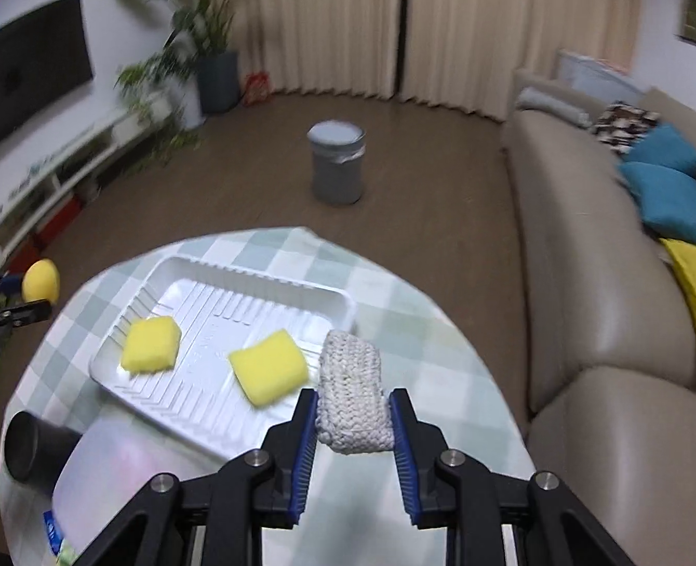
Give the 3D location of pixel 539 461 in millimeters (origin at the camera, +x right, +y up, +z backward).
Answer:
(392, -350, -486)

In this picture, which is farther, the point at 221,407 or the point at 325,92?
the point at 325,92

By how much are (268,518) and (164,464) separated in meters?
0.27

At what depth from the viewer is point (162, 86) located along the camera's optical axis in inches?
64.93

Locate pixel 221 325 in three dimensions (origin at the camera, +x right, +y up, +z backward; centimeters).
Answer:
(-14.4, -4.6, -34.0)

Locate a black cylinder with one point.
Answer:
(32, 444)

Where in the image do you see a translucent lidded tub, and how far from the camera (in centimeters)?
(107, 483), 20.9 centimeters

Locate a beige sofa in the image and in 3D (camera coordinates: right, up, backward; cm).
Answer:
[611,270], at (57.6, 4.8, -52.4)

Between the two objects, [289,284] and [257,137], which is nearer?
[289,284]

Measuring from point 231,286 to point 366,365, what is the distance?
0.29 meters

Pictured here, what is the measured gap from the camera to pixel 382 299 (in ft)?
1.20

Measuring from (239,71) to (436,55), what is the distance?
1.69 meters

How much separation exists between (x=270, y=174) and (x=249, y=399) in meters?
1.38

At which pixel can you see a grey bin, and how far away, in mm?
[337,163], 1099 mm

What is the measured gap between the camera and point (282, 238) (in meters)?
0.44

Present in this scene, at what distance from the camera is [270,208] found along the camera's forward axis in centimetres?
126.4

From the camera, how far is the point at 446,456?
7.0 cm

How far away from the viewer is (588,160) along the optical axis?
0.90 m

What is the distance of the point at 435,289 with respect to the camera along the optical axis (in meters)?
0.97

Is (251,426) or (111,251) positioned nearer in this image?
(251,426)

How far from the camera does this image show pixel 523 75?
129.6 cm
